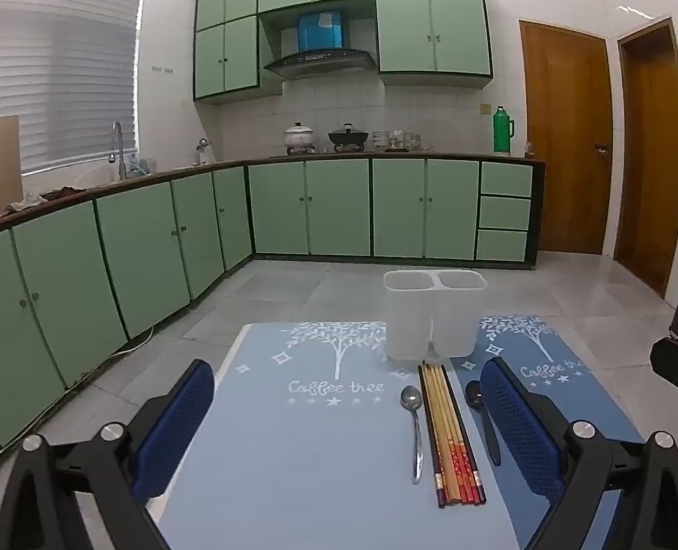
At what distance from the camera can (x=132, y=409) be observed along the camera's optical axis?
39.71 inches

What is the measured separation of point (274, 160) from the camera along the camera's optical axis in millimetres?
2266

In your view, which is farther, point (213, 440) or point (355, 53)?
point (355, 53)

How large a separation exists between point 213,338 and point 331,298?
708 millimetres

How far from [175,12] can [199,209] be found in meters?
1.797

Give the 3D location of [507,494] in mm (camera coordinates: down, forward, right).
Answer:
(228, 253, 171)

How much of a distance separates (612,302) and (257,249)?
2601 mm

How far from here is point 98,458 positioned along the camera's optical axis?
0.054 meters

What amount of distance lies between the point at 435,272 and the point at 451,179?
5.720 ft

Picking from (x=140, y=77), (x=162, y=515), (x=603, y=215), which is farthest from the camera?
(x=603, y=215)

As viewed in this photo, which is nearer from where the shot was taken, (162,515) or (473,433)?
(162,515)

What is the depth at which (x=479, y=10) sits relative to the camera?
157.6 centimetres

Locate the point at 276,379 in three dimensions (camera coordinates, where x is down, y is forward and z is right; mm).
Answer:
(153, 463, -92)

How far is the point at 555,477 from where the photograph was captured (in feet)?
0.178

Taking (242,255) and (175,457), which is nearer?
(175,457)

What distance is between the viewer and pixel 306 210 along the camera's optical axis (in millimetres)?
2352

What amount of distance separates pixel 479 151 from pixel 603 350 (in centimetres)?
183.0

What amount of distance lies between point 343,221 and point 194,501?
2152 millimetres

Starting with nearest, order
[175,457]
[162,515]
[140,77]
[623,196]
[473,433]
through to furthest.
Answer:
[175,457], [162,515], [473,433], [140,77], [623,196]

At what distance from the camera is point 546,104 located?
2.064 metres

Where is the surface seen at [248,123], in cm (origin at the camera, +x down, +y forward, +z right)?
(-138.1, 272.7, -83.8)

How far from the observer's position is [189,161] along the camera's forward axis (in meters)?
2.421

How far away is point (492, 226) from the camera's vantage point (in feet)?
6.777
